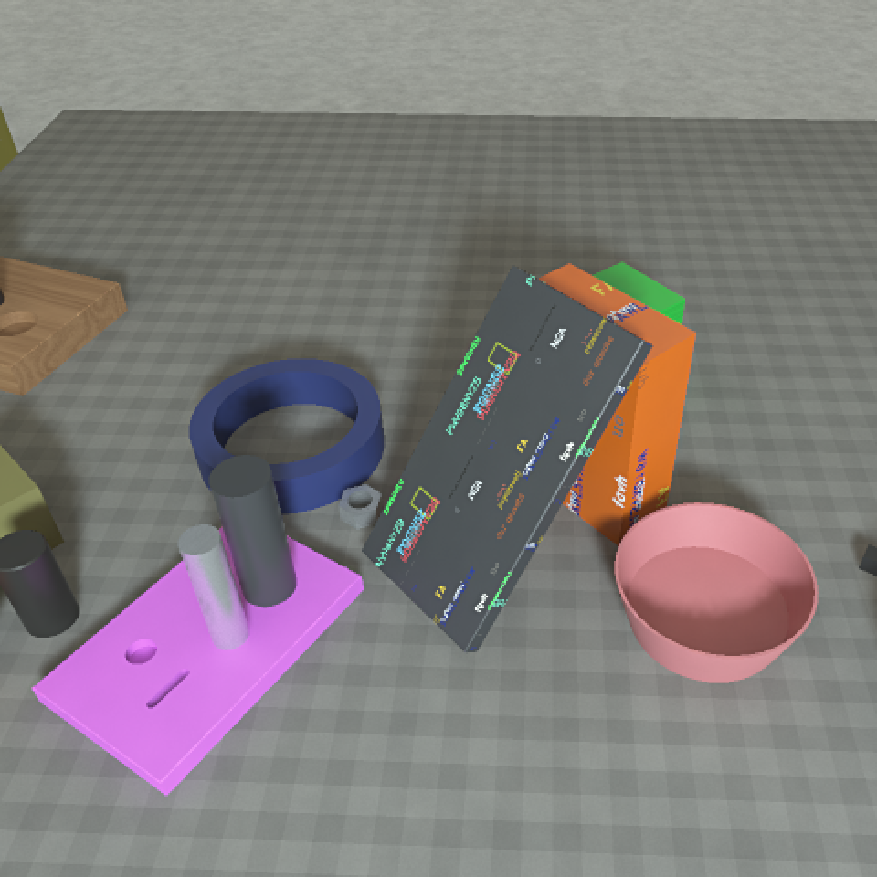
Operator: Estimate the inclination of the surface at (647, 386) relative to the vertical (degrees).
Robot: 0°
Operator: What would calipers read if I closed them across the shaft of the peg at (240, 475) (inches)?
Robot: 1.0 inches
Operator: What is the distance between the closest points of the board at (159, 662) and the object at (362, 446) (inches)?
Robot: 0.3 inches
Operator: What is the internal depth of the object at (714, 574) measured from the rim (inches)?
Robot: 0.9 inches
